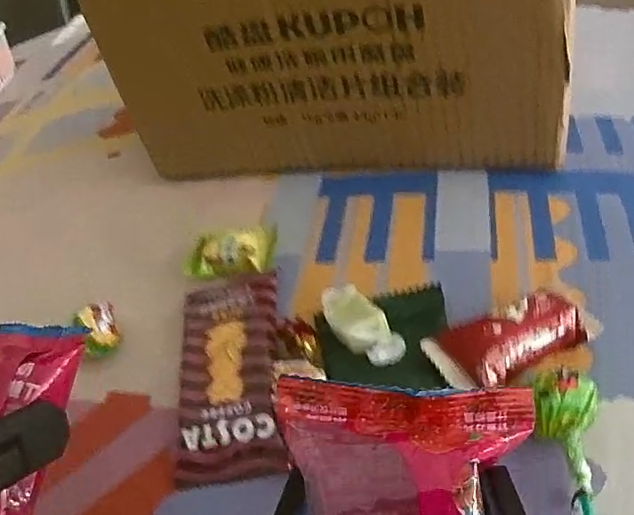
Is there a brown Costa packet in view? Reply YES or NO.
YES
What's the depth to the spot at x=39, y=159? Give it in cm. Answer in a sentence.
The camera sees the spot at x=39, y=159 at a depth of 42.1 cm.
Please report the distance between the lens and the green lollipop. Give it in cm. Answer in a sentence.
The green lollipop has a depth from the camera of 15.1 cm.
